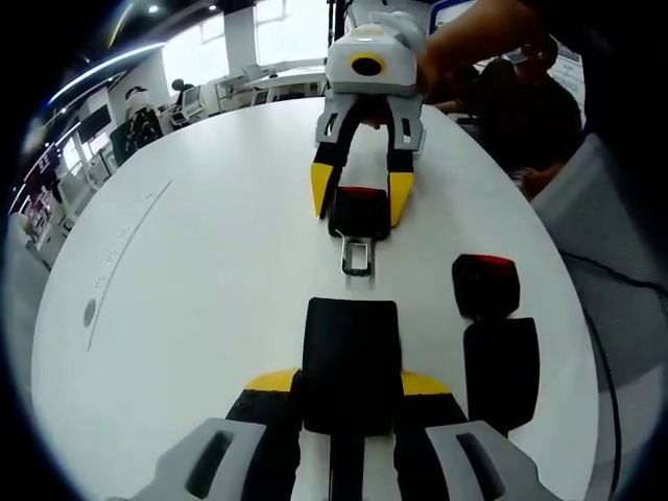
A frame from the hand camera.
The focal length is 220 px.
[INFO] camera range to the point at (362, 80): 14.1 cm.
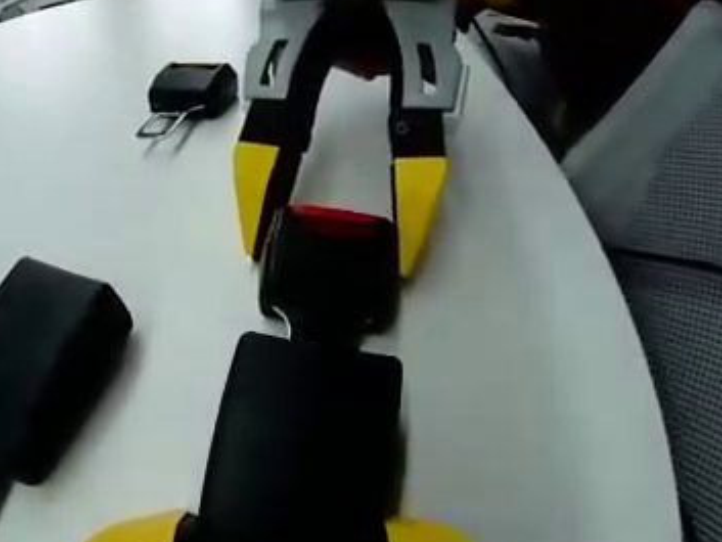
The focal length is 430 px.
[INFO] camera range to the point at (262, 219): 17.4 cm.
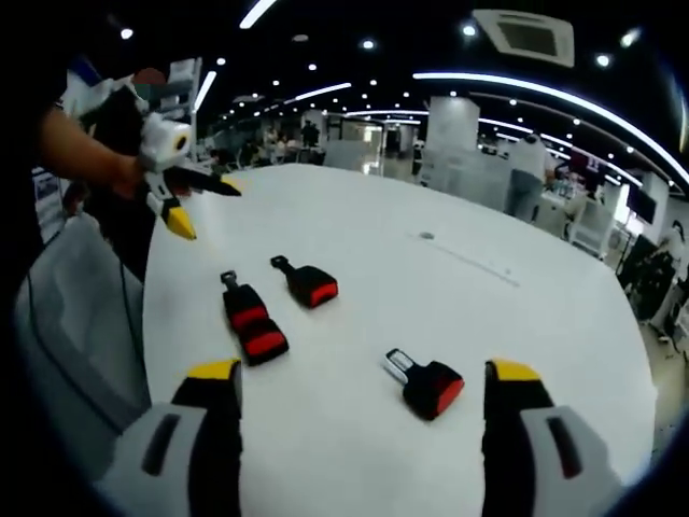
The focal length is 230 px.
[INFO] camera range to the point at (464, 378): 21.4 cm.
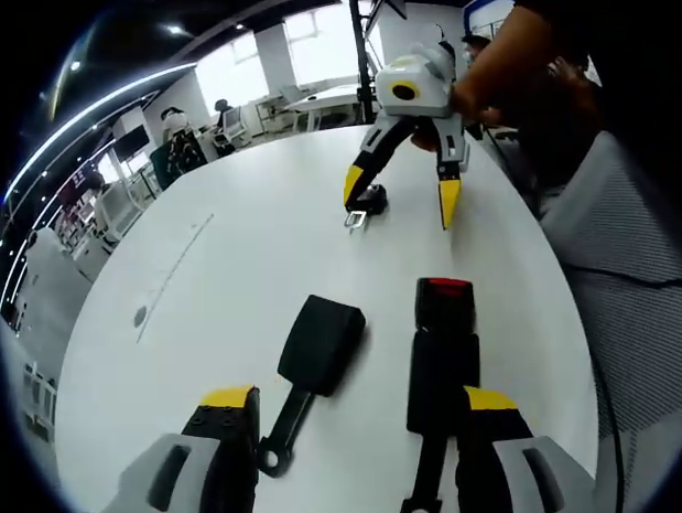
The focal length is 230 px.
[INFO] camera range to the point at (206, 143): 298.7 cm.
